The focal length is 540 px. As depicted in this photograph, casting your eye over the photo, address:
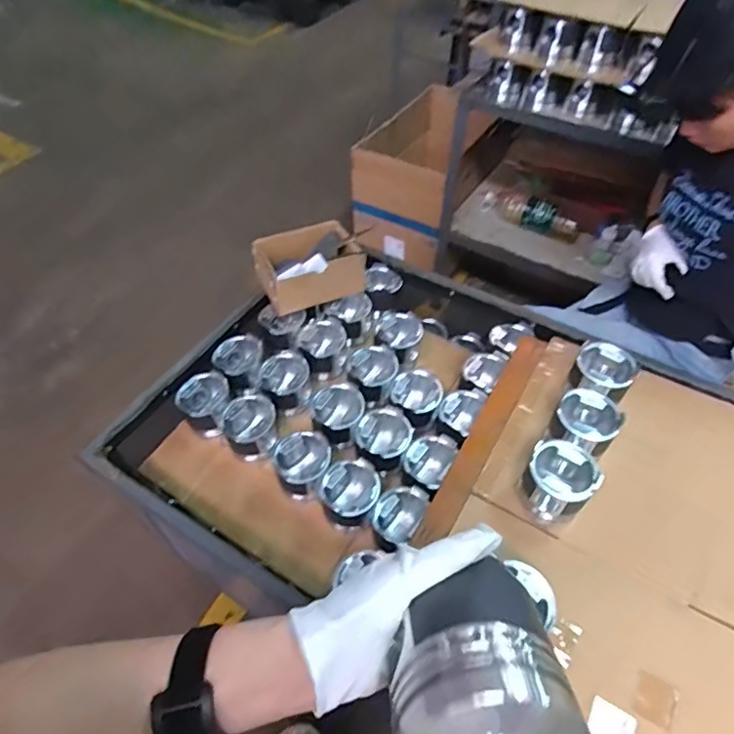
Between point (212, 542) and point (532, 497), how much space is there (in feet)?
1.82

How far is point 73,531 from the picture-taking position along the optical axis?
70.43 inches

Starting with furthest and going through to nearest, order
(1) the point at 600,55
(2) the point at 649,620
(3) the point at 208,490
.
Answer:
1. (1) the point at 600,55
2. (3) the point at 208,490
3. (2) the point at 649,620

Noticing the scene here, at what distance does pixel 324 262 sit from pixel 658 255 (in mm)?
660

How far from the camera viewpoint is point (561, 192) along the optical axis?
1843 mm

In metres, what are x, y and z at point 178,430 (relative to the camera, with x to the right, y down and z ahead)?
(-0.367, 0.124, 1.053)

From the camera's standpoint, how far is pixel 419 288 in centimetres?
123.0

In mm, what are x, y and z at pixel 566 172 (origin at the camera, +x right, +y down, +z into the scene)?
(663, -647, 1803)

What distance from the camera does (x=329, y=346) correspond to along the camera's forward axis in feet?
3.59

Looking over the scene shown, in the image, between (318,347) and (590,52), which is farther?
(590,52)

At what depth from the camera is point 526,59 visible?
1379 millimetres

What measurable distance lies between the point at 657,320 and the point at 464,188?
948mm

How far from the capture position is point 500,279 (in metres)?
2.08

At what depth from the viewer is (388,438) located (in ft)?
3.32

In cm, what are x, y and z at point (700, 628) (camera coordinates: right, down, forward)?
(45.4, 35.5, 73.9)

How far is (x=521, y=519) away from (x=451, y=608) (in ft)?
1.86

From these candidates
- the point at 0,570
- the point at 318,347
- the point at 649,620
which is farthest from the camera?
the point at 0,570

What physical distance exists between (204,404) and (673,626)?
2.760 feet

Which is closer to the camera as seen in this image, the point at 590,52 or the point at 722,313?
the point at 722,313

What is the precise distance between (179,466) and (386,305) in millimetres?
550

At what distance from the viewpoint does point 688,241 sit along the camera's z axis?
995 mm

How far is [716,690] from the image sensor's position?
0.69 m

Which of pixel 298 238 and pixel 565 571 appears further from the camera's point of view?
pixel 298 238
